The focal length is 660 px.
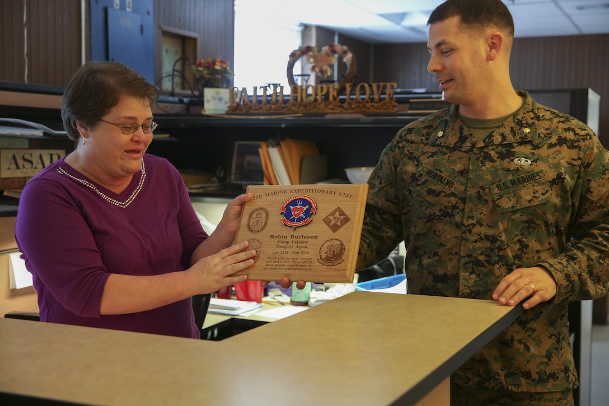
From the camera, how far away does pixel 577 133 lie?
1726mm

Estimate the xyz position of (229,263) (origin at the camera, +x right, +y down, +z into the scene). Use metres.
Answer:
(-0.18, 0.15, 1.60)

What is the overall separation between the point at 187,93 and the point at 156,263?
4.27 meters

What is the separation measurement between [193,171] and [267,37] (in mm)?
5257

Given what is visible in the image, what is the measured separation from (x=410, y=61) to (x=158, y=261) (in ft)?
31.5

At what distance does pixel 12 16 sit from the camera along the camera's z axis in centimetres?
436

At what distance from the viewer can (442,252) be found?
1803 millimetres

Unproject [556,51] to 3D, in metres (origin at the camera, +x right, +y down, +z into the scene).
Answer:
(3.70, -2.23, 9.68)

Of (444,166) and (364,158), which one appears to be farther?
(364,158)

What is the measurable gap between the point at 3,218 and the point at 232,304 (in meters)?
0.98

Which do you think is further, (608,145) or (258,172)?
(608,145)

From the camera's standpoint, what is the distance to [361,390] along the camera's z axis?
0.95 meters

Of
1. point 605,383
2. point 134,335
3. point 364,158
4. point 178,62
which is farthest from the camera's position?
point 178,62

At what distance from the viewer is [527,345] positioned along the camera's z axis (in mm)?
1729

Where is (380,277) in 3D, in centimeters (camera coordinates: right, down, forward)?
(36, 35, 312)

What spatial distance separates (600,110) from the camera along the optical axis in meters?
9.13

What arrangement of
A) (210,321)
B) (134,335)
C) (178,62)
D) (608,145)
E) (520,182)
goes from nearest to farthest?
(134,335), (520,182), (210,321), (178,62), (608,145)

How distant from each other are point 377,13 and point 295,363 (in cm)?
784

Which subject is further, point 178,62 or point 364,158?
point 178,62

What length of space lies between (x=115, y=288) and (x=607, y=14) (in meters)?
8.20

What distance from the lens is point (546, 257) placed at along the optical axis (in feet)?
5.62

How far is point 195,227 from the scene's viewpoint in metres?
1.91

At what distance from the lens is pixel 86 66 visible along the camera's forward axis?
5.45ft
